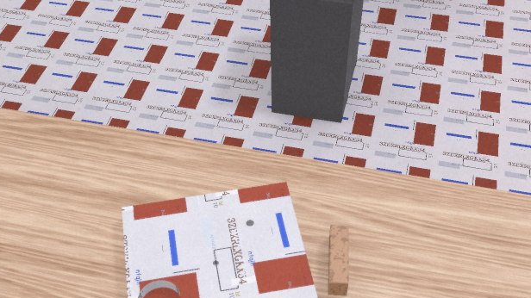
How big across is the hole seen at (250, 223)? 8 mm
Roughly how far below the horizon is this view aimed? 47°
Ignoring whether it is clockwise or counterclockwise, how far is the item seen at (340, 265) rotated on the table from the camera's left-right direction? 85°
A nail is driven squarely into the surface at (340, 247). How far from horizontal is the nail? 90°
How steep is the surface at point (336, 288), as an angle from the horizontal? 90°
